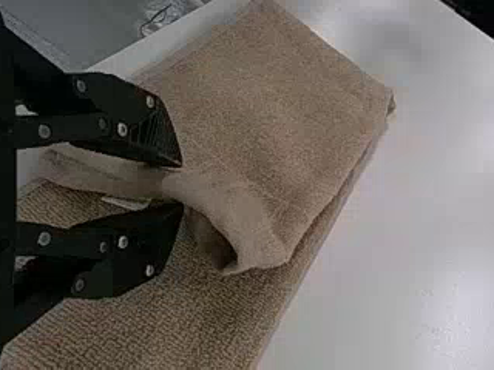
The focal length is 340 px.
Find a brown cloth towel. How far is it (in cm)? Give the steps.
Position in the image: (277, 107)
Edges: (141, 76), (322, 209)
Span in pixels = √((322 - 141)² + (209 - 76)²) = 225 px
Physical span ≈ 17.1 cm
Distance = focal length · physical span / span in pixels = 340 · 17.1 / 225 = 25.8 cm
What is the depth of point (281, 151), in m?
0.263
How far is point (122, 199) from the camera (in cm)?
20.8
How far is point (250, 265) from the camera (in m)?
0.203
